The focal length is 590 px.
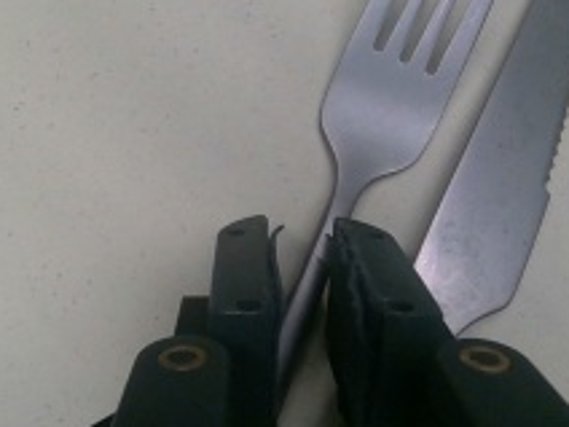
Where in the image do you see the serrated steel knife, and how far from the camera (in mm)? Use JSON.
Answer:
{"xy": [508, 162], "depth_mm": 121}

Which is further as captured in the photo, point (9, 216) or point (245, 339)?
point (9, 216)

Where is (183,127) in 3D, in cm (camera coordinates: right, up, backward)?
(-2.0, 1.7, -11.8)

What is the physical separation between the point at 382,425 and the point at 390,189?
0.056 metres

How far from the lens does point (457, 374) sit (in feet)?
0.216

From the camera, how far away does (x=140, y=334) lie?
0.107m

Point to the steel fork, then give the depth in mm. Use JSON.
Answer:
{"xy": [398, 60], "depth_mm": 125}

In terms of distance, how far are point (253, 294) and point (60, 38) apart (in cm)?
7.5

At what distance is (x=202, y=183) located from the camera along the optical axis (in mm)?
115

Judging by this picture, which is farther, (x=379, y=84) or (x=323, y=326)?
(x=379, y=84)

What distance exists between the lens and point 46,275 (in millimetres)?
108

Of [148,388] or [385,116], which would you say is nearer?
[148,388]

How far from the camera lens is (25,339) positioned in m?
0.104

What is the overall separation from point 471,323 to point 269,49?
0.224 feet

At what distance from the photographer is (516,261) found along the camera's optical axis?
11.6cm

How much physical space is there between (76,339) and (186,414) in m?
0.054

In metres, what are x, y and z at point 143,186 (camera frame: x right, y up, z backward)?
(-0.028, 0.005, -0.114)

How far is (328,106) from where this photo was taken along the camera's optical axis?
12.1 cm

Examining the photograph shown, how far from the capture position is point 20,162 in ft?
0.369
